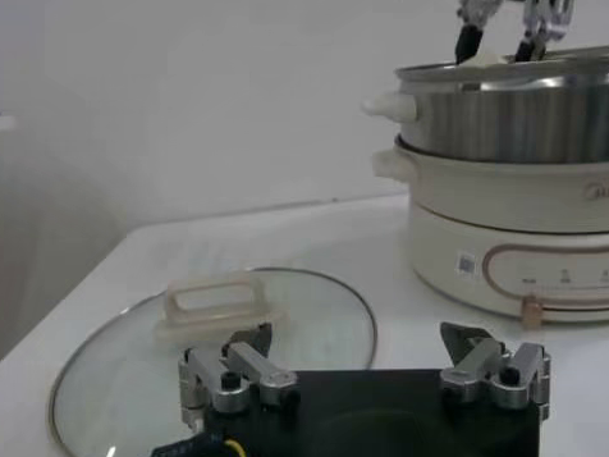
Is pixel (76, 40) more than 100cm from where the picture was taken? Yes or no? Answer: no
What's the camera depth reading for pixel (21, 273)? Answer: The depth is 80.0cm.
Distance from pixel (490, 205) to pixel (87, 392)? Answer: About 37.2cm apart.
